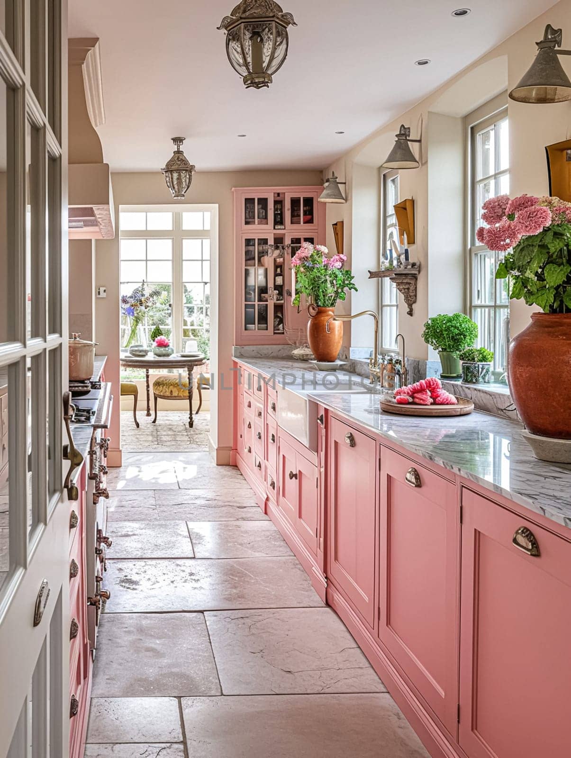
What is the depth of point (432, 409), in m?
2.922
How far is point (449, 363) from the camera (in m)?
3.574
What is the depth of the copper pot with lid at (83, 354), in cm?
377.1
